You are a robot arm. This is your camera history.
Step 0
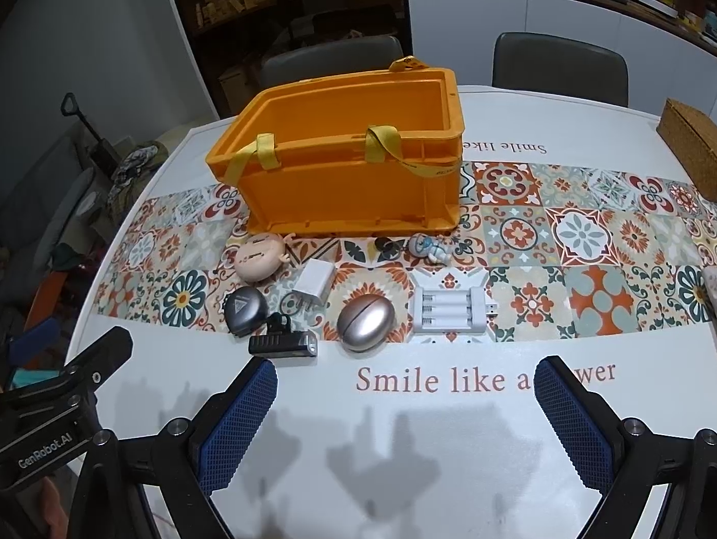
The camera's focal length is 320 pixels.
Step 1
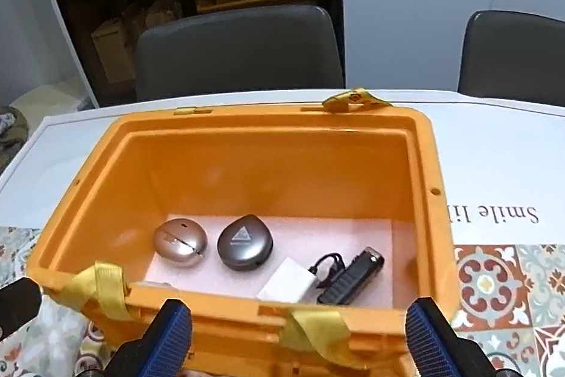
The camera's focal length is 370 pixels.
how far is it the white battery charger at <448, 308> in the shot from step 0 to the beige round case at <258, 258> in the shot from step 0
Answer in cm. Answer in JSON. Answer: {"estimate_cm": 22.7}
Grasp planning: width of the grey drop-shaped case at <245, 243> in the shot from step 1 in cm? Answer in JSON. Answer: {"estimate_cm": 5.5}
